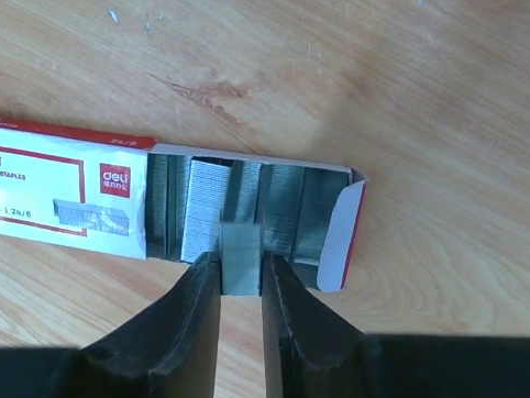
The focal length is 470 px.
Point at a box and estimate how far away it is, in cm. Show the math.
Location: (106, 192)
Opposite edges: (137, 257), (157, 142)
Span in pixels = √((157 − 137)² + (257 − 142)²) = 117 px
True span ≈ 3.8 cm
Depth = focal length × true span ÷ span in pixels = 470 × 3.8 ÷ 117 = 15.3 cm
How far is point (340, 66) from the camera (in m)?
0.130
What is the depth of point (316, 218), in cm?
14.3
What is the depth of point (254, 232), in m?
0.145
